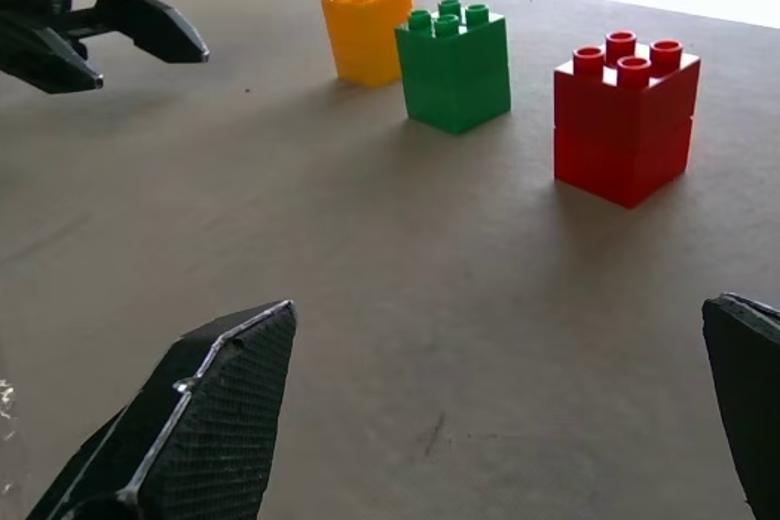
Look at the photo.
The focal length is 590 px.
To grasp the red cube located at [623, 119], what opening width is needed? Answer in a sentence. Width-wise, the red cube located at [623, 119] comes in at 4.3 cm.
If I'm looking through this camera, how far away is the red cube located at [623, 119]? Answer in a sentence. From the lens, the red cube located at [623, 119] is about 16.7 cm away.
